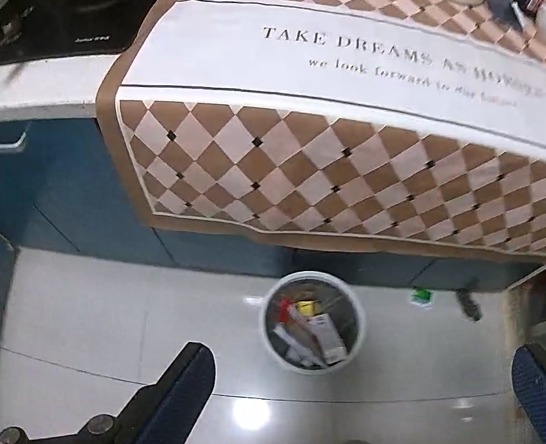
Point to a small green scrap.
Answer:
(422, 296)

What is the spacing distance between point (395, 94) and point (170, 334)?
86.5 centimetres

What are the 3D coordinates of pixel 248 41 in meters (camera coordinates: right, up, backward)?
(-0.045, 0.258, -0.504)

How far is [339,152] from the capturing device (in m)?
0.49

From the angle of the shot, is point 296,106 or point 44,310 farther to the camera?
point 44,310

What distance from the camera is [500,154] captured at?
17.38 inches

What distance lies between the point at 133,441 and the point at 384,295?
3.525ft

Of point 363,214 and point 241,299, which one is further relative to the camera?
point 241,299

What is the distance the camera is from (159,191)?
2.045 feet

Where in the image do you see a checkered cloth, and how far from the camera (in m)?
(358, 80), 0.473 m

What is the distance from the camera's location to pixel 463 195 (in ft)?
1.74

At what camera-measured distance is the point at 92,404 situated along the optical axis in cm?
91.7

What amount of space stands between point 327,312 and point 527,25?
2.832 feet

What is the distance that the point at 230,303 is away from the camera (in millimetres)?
1061

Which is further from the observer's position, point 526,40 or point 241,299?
point 241,299

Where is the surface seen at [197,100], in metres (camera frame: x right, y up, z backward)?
(-0.098, 0.149, -0.447)

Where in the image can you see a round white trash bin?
(274, 348)

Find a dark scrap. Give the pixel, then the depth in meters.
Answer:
(470, 304), 1.060 meters

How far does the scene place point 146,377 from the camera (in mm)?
961

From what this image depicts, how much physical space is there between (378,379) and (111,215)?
32.15 inches

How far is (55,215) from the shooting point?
0.84m
